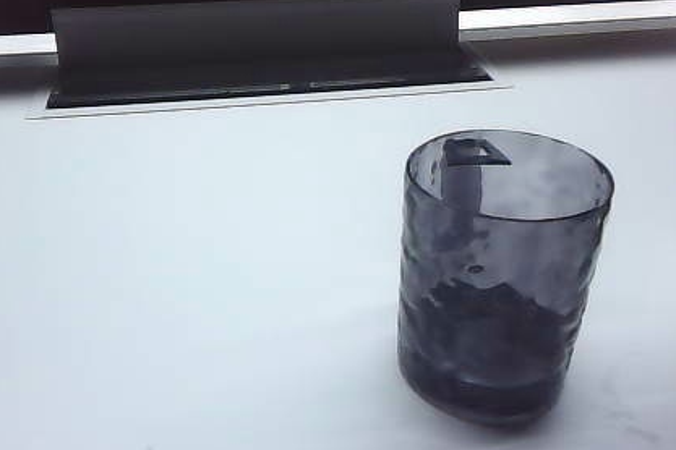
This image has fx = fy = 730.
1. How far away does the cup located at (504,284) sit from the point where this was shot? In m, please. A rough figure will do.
The depth is 0.27 meters.
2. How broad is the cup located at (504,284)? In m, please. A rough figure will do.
It measures about 0.07 meters.
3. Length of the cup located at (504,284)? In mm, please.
Around 123 millimeters long.
